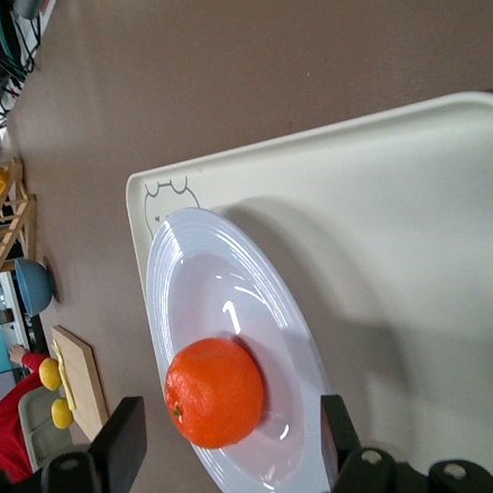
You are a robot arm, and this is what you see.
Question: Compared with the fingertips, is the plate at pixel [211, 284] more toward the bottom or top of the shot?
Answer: The plate at pixel [211, 284] is nearer the top of the shot than the fingertips.

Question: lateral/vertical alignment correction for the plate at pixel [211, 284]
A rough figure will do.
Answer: 27 mm left and 14 mm up in the gripper's frame.

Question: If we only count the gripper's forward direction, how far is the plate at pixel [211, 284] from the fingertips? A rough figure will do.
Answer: The plate at pixel [211, 284]: 185 mm.

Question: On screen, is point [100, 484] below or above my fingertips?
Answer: In the image, point [100, 484] is below the fingertips.

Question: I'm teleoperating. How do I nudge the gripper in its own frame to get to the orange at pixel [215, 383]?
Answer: In the end effector's own frame, reaching the orange at pixel [215, 383] takes a move of 18 mm left, 38 mm down and 115 mm forward.

